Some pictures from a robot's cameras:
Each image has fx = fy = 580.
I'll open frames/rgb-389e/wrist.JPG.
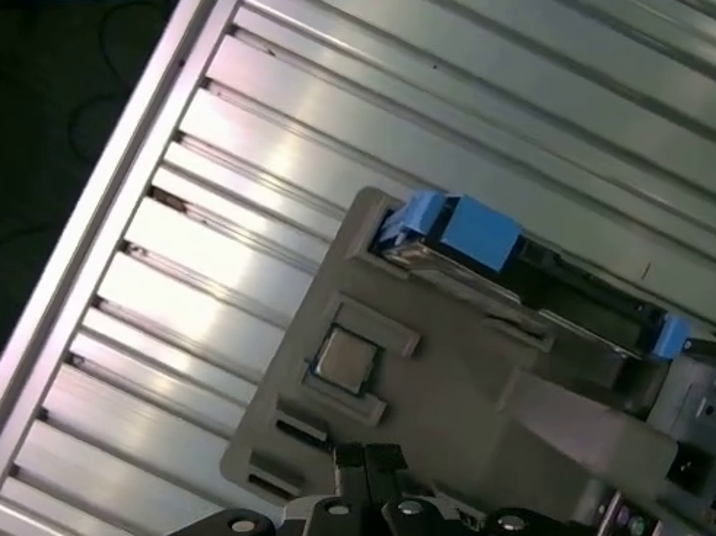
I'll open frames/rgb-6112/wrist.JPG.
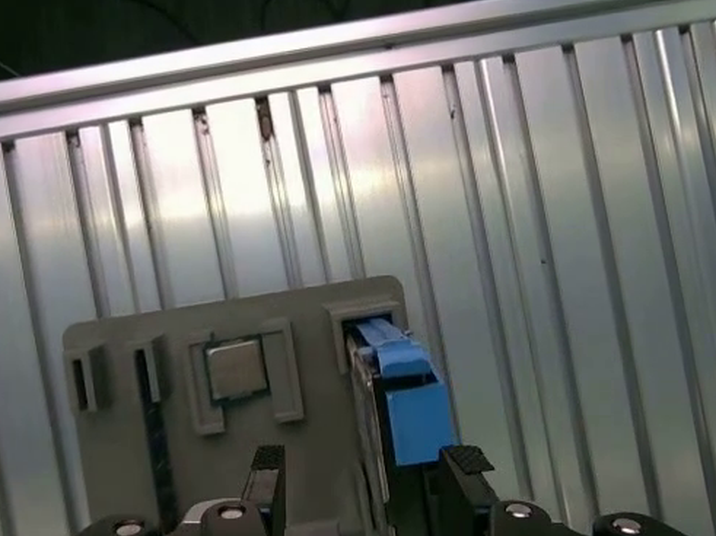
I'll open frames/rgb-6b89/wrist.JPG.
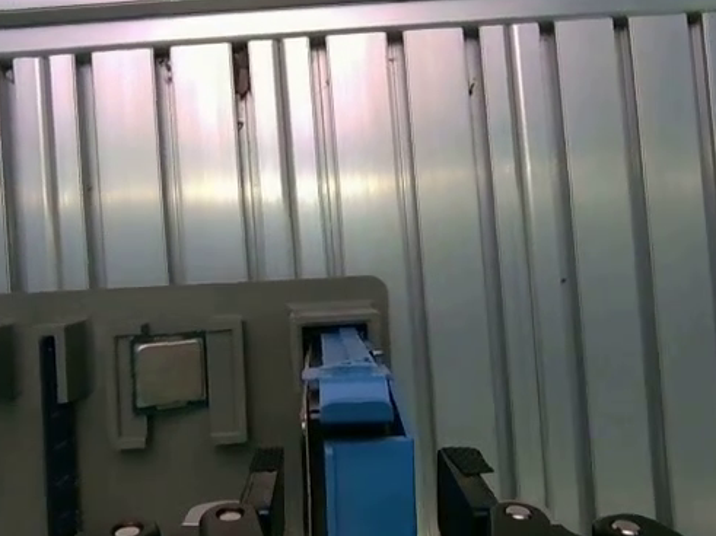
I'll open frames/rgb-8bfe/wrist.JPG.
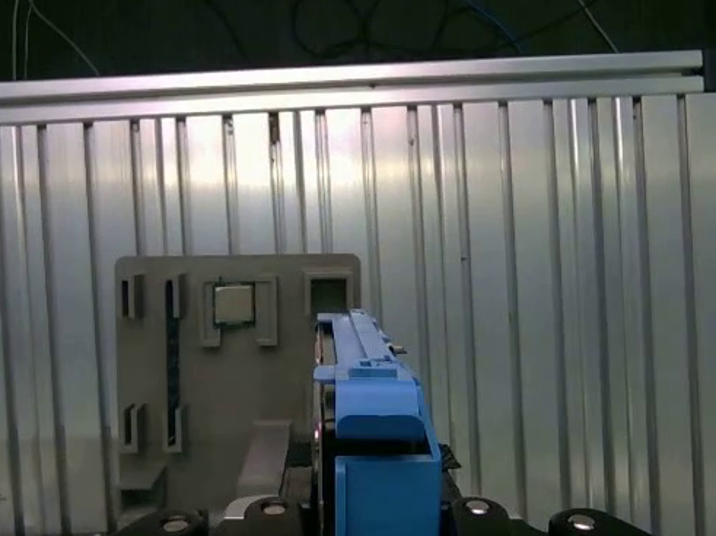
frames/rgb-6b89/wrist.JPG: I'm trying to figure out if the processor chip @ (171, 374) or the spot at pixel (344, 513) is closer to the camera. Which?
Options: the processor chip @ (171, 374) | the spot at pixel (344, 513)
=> the spot at pixel (344, 513)
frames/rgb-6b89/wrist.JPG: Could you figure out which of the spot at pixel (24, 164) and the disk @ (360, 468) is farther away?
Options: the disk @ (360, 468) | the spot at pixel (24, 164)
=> the spot at pixel (24, 164)
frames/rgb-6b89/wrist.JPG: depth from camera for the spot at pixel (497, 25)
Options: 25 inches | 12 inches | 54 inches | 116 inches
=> 12 inches
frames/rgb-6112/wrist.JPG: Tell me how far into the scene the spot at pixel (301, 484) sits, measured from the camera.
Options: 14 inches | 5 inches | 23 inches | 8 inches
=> 14 inches
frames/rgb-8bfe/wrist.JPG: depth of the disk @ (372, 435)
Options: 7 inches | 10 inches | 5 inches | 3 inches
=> 5 inches
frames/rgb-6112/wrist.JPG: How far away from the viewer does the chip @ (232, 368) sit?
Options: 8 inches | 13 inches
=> 13 inches
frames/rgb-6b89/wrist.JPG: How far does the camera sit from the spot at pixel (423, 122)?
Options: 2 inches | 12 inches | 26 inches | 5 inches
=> 12 inches
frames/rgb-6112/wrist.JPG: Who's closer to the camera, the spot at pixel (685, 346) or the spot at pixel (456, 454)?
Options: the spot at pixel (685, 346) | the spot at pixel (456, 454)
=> the spot at pixel (456, 454)
